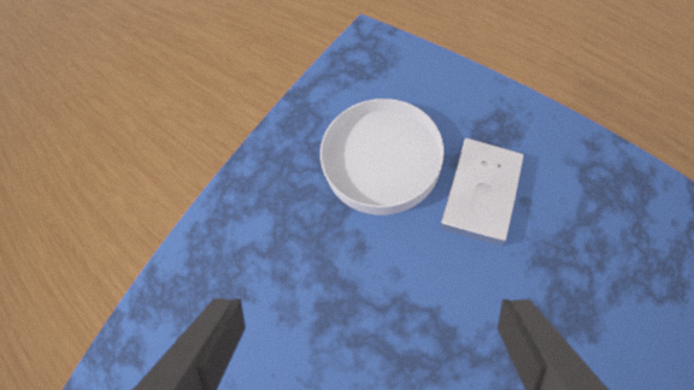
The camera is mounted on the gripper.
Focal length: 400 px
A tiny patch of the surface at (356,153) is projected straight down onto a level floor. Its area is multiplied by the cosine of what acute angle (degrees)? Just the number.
0

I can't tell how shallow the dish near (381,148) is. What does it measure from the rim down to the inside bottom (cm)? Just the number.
2.0

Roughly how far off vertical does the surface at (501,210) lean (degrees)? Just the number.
90

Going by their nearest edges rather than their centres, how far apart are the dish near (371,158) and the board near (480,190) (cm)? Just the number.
1.6

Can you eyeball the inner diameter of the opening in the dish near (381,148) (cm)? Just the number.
12.1

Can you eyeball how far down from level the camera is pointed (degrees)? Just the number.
66

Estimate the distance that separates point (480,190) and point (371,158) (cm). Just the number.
11.7

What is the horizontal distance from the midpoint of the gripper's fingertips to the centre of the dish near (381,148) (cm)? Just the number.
18.5

